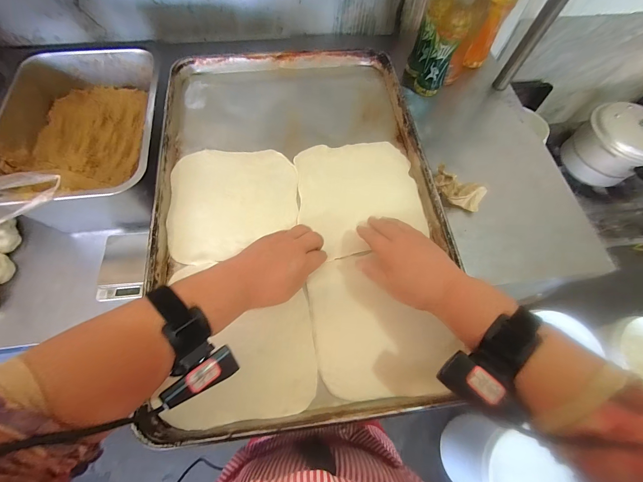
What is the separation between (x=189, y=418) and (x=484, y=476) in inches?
35.30

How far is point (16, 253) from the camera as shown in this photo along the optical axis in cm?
54.6

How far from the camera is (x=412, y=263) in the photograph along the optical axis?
1.043ft

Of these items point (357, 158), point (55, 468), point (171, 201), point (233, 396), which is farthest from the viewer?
point (357, 158)

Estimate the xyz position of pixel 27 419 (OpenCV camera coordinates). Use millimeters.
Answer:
(-185, 112, 182)

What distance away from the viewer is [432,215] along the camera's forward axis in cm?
43.1

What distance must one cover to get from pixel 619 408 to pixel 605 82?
5.061 feet

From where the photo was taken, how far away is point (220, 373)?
283mm

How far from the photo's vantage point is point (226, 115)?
0.51 meters

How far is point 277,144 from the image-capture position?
48.3 centimetres

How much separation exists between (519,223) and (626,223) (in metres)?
1.15

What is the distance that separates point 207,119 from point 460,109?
0.74 meters

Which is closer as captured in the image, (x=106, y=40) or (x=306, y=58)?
(x=306, y=58)

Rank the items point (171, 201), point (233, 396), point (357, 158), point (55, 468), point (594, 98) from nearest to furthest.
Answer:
point (55, 468) < point (233, 396) < point (171, 201) < point (357, 158) < point (594, 98)

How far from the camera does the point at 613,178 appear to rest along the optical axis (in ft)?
3.68

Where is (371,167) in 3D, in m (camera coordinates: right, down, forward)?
(0.081, -0.119, 0.471)

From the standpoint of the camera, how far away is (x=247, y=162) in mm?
460

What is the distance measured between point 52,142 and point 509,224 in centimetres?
92.4

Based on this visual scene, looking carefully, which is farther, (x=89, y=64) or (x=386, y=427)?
(x=386, y=427)

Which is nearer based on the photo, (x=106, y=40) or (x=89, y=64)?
(x=89, y=64)

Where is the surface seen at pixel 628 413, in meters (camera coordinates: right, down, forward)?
(0.219, 0.123, 0.206)

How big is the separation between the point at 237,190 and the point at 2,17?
91.0cm

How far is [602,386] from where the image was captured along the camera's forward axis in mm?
219
